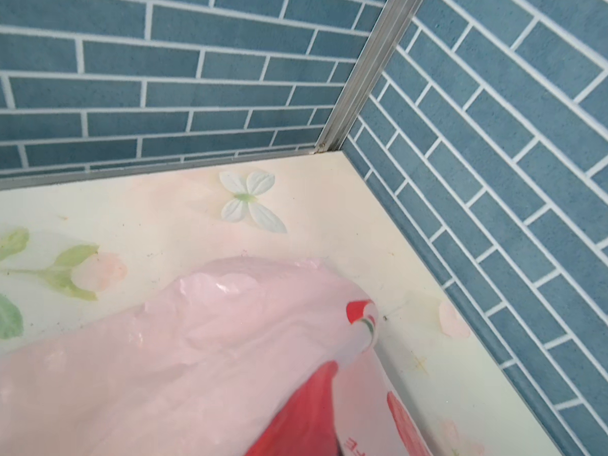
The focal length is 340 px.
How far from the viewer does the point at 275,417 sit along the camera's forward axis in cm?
9.0

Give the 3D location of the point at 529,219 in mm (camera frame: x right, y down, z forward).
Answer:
(282, -11, 438)

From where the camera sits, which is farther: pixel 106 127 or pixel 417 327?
pixel 417 327

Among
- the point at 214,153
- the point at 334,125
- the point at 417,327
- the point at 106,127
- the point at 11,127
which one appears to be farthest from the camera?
the point at 334,125

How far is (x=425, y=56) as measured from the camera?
49.8cm

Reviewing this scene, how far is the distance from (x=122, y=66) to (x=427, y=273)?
1.551 feet

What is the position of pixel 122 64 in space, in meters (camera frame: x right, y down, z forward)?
(-0.194, -0.164, 0.359)

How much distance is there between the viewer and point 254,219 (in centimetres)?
45.2

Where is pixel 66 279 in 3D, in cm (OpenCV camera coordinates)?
(-22.3, 4.5, 31.9)

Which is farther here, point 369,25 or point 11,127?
point 369,25

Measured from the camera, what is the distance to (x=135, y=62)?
1.194 feet

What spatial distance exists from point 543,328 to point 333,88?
0.433 m

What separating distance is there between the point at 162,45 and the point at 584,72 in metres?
0.448

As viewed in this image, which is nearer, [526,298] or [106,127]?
[106,127]

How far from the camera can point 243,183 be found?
18.86 inches

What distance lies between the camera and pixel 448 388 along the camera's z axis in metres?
0.424

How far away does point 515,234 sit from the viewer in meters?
0.455

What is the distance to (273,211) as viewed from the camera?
0.475 metres

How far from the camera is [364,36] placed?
0.500m

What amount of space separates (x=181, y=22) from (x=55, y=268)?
0.865 ft

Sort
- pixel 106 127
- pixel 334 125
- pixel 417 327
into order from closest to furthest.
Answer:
pixel 106 127 → pixel 417 327 → pixel 334 125

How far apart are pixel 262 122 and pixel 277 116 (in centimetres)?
2.7

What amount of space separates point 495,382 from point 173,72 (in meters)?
0.541
